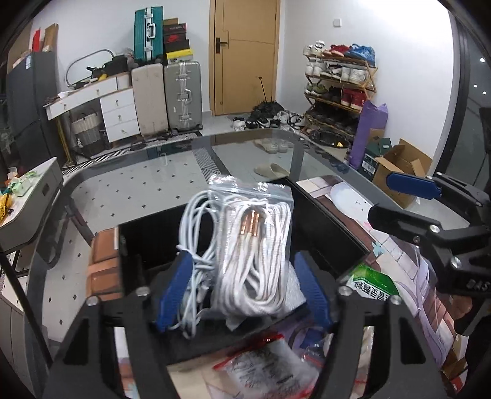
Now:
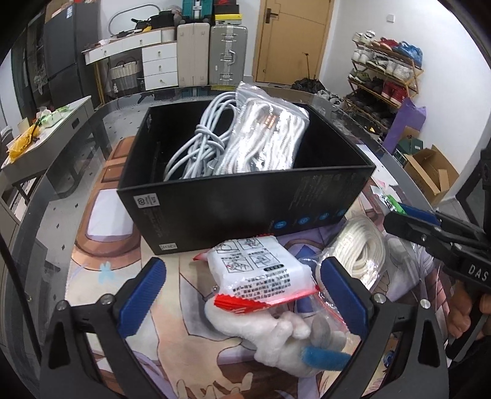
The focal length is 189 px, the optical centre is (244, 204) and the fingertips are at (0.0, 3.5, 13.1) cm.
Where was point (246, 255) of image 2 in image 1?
[260, 369]
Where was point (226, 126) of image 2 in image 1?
[208, 235]
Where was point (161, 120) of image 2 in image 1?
[135, 235]
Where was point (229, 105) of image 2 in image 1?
[206, 209]
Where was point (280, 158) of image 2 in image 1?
[274, 272]
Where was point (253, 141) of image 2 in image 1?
[243, 260]
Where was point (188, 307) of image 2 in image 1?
out of view
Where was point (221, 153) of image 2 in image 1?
[212, 275]
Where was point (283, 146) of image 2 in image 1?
[274, 255]
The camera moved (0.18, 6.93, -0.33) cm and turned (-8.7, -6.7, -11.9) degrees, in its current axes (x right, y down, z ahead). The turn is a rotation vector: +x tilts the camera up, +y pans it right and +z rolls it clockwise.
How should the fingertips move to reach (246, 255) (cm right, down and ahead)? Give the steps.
In image 1: (260, 369)
Lens distortion: too large to triangulate
Estimated depth: about 11.2 cm
Right of the camera = (x - centre x) * depth / focal length = (246 - 244) * 11.2 / 189 = 0.1 cm
Down from the camera = (y - centre y) * depth / focal length = (255 - 204) * 11.2 / 189 = 3.0 cm
From the fingertips = (right, down, depth) - fingertips = (0.1, 3.0, 11.2) - (0.0, 3.5, 13.1) = (0.1, -0.5, -1.9) cm
Between the fingers? yes
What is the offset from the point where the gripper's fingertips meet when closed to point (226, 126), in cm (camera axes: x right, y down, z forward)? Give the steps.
In image 1: (208, 235)
Lens distortion: too large to triangulate
Estimated depth: about 17.1 cm
Right of the camera: about -1.8 cm
Down from the camera: about -7.5 cm
From the fingertips = (right, down, depth) - fingertips = (-1.8, -7.5, 17.1) - (0.0, 3.5, 13.1) = (-1.8, -11.0, 4.0) cm
Between the fingers? no
